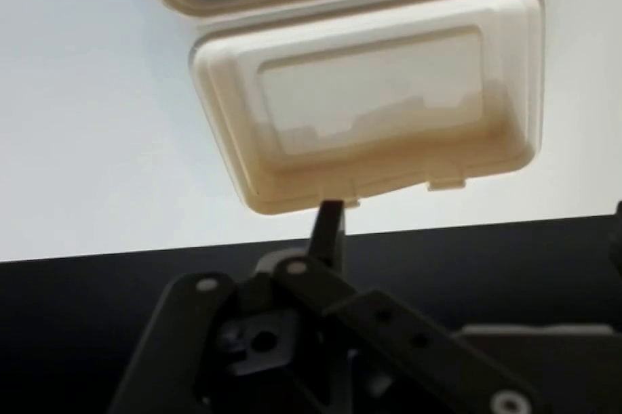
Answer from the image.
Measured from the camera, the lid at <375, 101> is 38 centimetres away.
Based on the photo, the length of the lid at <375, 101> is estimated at 23 centimetres.
